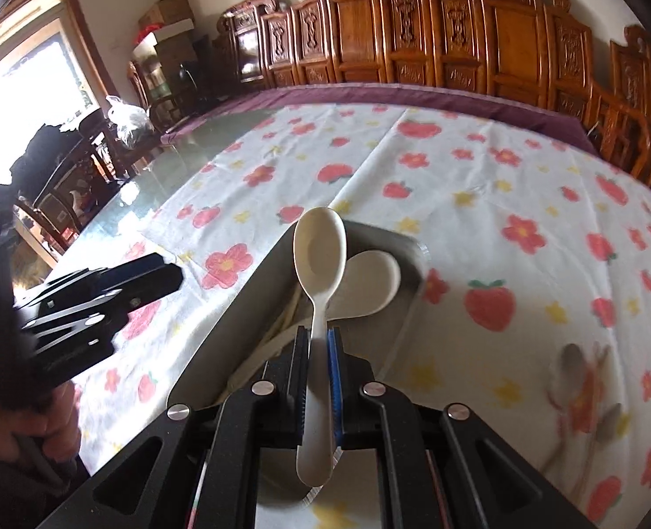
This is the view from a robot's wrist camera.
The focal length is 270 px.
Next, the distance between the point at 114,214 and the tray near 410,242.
About 66.5 cm.
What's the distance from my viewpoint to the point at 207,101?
It's 139.8 cm away.
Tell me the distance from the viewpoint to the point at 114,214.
Maybe 50.9 cm.
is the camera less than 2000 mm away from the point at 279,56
yes
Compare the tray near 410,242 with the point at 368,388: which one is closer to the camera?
It looks like the point at 368,388 is nearer.
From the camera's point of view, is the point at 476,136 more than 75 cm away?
no
